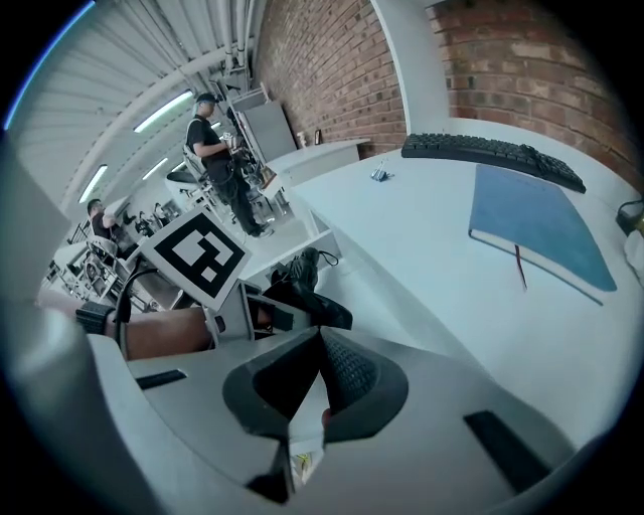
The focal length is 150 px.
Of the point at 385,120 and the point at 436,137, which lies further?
the point at 385,120

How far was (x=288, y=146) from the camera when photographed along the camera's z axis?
6.067 ft

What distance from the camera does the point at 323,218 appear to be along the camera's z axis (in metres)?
0.185

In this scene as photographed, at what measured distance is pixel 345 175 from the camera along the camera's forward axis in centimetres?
26.4

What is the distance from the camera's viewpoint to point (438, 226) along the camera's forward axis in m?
0.109

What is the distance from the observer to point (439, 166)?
0.645ft

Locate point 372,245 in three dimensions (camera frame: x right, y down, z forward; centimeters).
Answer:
(4.2, -0.7, 11.8)

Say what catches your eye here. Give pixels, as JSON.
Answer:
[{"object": "umbrella", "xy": [301, 287]}]

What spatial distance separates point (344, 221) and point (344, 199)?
52 millimetres

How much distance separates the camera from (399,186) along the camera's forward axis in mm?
175

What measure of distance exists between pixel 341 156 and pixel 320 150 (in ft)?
0.693

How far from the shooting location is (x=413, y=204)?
0.458 ft

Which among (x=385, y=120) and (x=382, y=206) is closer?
(x=382, y=206)

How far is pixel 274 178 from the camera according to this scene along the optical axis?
4.822 ft

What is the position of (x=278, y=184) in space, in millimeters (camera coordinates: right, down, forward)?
(-451, -748, 1504)

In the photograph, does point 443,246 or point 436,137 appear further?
point 436,137

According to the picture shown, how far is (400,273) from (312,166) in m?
0.852

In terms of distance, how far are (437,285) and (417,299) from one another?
0.054 ft
